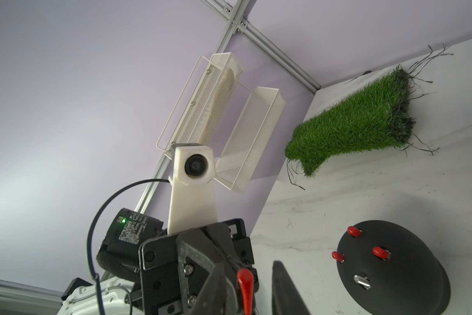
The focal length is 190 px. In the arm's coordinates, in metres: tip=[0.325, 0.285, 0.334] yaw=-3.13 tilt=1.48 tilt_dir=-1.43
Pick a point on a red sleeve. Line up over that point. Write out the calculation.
Red sleeve: at (246, 287)
Spot straight below the gripper: below the image
Error right in the image ≈ -0.010 m
Error up in the image ≈ -0.002 m
Image right, in the arm's axes = (cos(yaw), sin(yaw)) = (cos(-3.13), sin(-3.13)) = (-1.000, -0.012)
Image up, in the arm's axes = (-sin(yaw), cos(yaw)) = (0.012, -1.000)
Move = error right · image right + error up · image up = -0.010 · (-1.000, -0.012) + (-0.002) · (0.012, -1.000) = (0.010, 0.002) m
New position = tip + move = (0.325, 0.285) + (0.010, 0.002) = (0.335, 0.287) m
Distance to move = √(0.010² + 0.002²) = 0.010 m
Lined up before moving (within 0.02 m)? 0.010 < 0.02, so yes
